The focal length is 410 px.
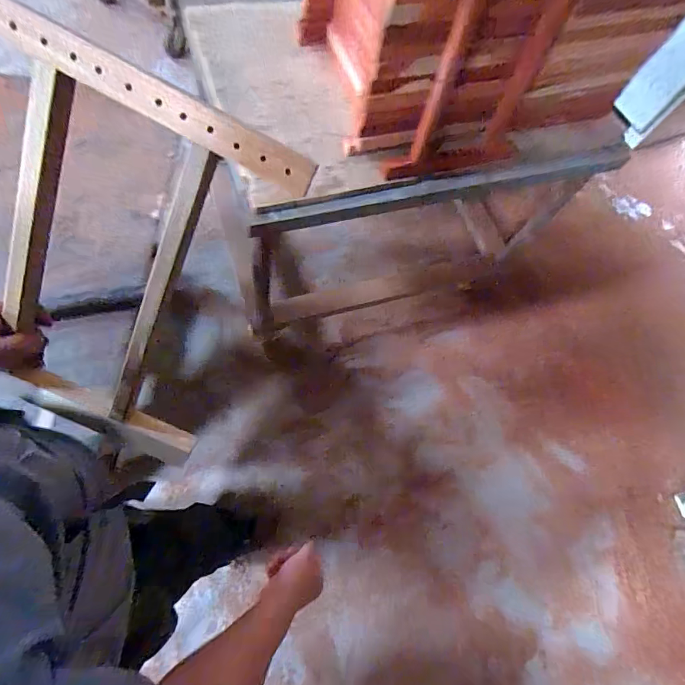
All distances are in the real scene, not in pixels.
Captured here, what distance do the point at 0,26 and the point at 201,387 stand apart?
113.9 centimetres

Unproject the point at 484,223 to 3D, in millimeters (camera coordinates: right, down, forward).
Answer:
(499, -421, 1486)

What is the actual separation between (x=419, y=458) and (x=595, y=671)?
2.408ft

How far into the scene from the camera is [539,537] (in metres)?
1.289

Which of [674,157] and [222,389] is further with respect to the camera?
[674,157]

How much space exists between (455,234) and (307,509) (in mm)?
1086

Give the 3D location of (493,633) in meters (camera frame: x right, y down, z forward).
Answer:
(0.403, 0.782, 1.128)

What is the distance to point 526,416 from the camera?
152.1 centimetres

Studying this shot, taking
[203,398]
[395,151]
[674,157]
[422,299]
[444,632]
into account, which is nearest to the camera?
[395,151]

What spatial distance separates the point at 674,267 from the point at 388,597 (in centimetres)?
194.0

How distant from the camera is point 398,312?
1.531 m

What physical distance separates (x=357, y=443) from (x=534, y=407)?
675 millimetres

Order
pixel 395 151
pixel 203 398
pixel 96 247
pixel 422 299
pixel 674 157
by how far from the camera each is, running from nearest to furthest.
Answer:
pixel 96 247 → pixel 395 151 → pixel 203 398 → pixel 422 299 → pixel 674 157

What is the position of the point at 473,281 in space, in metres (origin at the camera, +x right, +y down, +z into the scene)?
(0.493, -0.229, 1.592)

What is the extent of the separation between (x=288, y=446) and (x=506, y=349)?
893mm

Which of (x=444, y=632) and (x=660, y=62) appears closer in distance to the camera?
(x=444, y=632)

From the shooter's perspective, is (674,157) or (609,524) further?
(674,157)

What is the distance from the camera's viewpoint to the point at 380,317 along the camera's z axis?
1.519m

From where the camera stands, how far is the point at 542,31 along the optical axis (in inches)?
29.10

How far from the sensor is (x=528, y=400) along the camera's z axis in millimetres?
1556

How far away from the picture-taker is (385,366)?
149.9 cm

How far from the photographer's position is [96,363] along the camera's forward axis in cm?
68.3

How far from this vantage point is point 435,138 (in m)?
0.891
